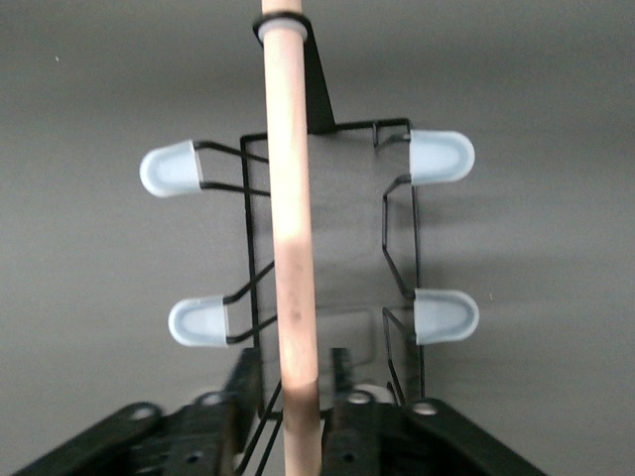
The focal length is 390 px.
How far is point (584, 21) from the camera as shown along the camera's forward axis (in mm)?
281

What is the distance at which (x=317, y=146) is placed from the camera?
0.30 meters

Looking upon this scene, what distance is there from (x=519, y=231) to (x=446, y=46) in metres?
0.15

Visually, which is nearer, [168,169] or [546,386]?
[168,169]

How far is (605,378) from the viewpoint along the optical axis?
0.944 feet

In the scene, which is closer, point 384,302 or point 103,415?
point 384,302

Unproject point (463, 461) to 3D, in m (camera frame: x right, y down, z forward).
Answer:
(0.034, 0.052, 0.090)

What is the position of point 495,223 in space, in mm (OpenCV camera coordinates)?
(133, -14, 292)

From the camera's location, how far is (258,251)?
1.014 ft

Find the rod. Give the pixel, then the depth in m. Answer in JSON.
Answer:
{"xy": [295, 249], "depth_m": 0.143}

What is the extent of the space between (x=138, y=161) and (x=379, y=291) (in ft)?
0.73

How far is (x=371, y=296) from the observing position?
0.991 ft

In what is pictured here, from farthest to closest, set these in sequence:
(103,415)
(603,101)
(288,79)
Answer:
(103,415) > (603,101) > (288,79)

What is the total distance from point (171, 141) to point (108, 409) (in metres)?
0.23

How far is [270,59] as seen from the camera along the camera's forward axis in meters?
0.14

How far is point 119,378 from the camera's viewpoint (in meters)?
0.32

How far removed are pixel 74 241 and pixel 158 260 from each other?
7.6 centimetres

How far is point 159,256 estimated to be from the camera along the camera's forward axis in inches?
12.48
